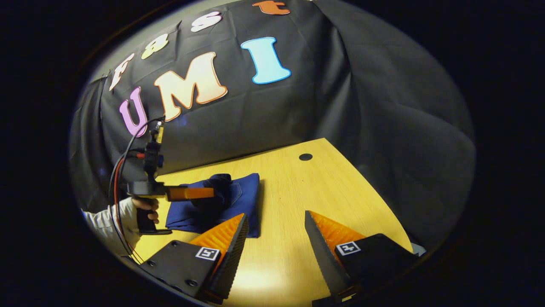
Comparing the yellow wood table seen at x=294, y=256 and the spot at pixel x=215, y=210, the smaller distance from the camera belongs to the yellow wood table seen at x=294, y=256.
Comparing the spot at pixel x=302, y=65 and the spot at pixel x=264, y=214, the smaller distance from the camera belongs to the spot at pixel x=264, y=214.
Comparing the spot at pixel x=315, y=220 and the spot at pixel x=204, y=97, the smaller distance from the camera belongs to the spot at pixel x=315, y=220.
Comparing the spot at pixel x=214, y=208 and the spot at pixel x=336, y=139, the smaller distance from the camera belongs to the spot at pixel x=214, y=208.
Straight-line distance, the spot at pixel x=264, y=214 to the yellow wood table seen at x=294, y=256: 158 millimeters.
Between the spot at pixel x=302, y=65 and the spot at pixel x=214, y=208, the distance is 705 millimeters.
